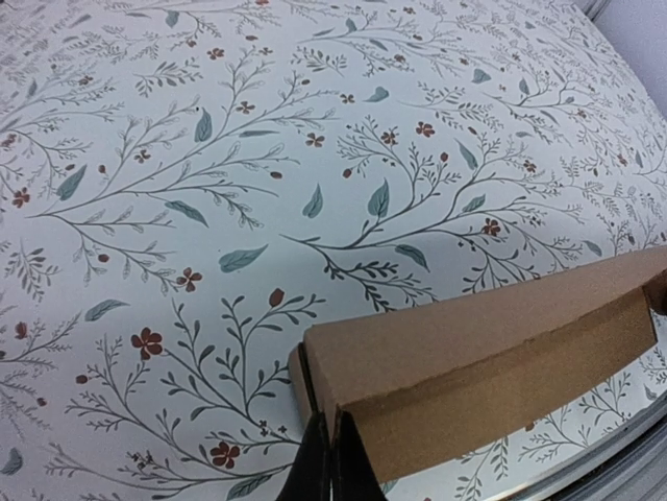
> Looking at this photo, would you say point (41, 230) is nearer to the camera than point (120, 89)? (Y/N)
Y.
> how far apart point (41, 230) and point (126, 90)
Around 5.5 inches.
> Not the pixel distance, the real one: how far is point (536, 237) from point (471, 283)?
Around 3.1 inches.
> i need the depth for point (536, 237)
Around 9.9 inches.
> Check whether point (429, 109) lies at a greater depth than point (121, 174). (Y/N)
Y.
